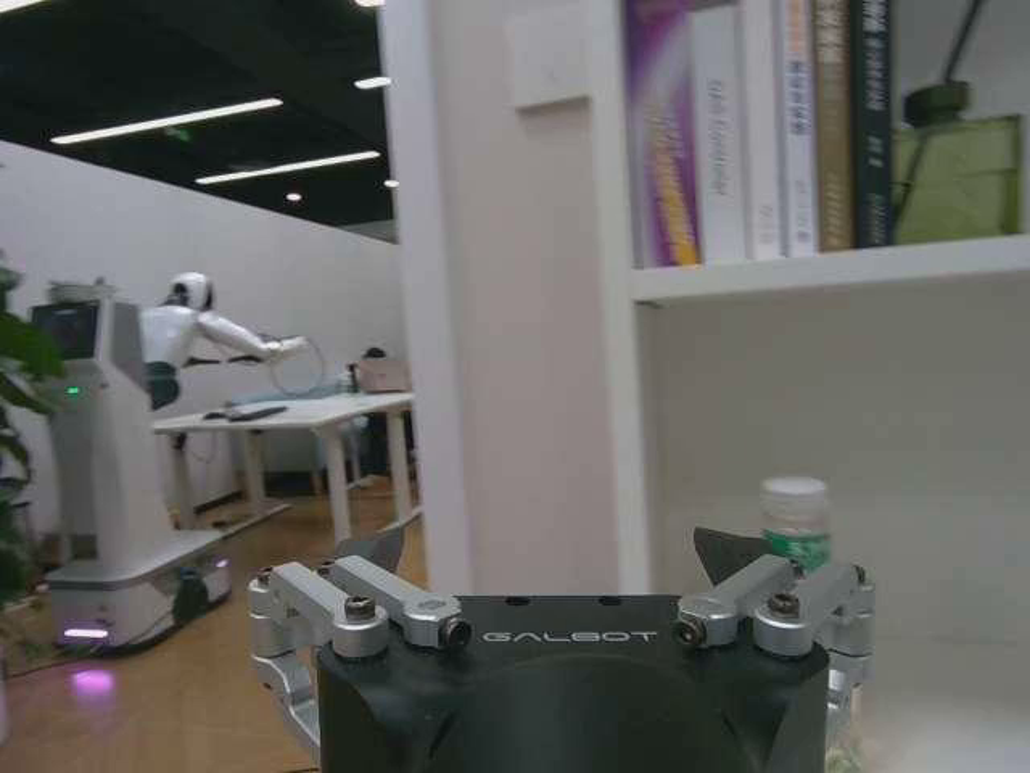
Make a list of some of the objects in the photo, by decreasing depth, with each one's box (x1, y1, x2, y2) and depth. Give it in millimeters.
1. white table: [153, 393, 414, 541], 2942 mm
2. white humanoid robot: [32, 274, 306, 647], 2183 mm
3. purple book: [624, 0, 700, 267], 431 mm
4. white book: [690, 0, 748, 264], 413 mm
5. white book: [739, 0, 784, 261], 403 mm
6. bottle with white cap: [761, 477, 830, 570], 399 mm
7. white book: [776, 0, 818, 258], 398 mm
8. brown book: [813, 0, 855, 251], 391 mm
9. black book: [851, 0, 893, 248], 386 mm

